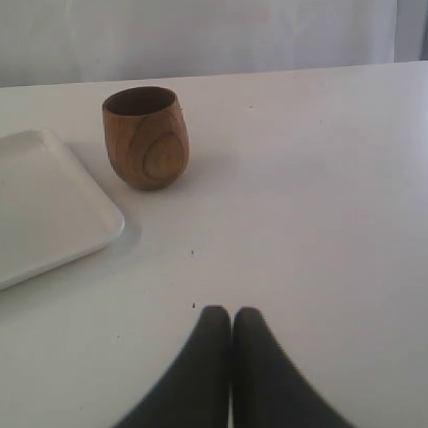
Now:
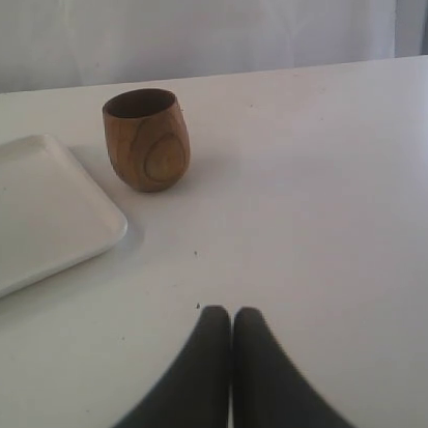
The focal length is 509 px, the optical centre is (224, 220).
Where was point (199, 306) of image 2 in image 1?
[195, 305]
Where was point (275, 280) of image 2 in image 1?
[272, 281]
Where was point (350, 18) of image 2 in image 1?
[351, 21]
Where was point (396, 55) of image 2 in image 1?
[396, 59]
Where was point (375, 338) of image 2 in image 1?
[371, 341]
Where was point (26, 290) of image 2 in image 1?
[22, 285]
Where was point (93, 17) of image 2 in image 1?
[95, 13]
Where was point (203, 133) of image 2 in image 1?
[202, 132]
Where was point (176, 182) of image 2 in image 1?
[174, 181]
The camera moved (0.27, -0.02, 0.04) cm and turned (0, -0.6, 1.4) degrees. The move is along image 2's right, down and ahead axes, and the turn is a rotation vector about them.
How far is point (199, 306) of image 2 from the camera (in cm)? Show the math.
Match in image 1: (195, 305)
Lens distortion: small
Corrected for the turn = (195, 305) rotated by (0, 0.6, -1.4) degrees = (202, 306)
Shift in x = 202 - 199 = 3 px, too small to triangulate
Depth by eye ≈ 36.2 cm
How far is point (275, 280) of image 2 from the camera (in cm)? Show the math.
Match in image 1: (272, 281)
Lens distortion: small
Corrected for the turn = (272, 281) rotated by (0, 0.6, -1.4) degrees = (279, 280)
Shift in x = 279 - 275 = 4 px, too small to triangulate
Depth by eye ≈ 37.7 cm
